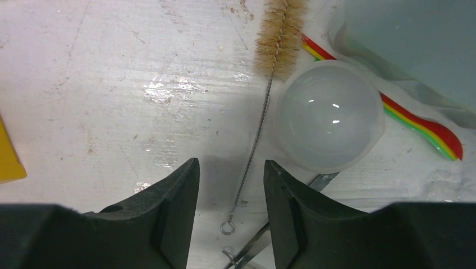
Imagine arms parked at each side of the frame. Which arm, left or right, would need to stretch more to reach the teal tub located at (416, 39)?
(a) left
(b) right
(a) left
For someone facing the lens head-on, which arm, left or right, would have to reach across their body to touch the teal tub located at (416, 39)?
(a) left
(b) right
(b) right
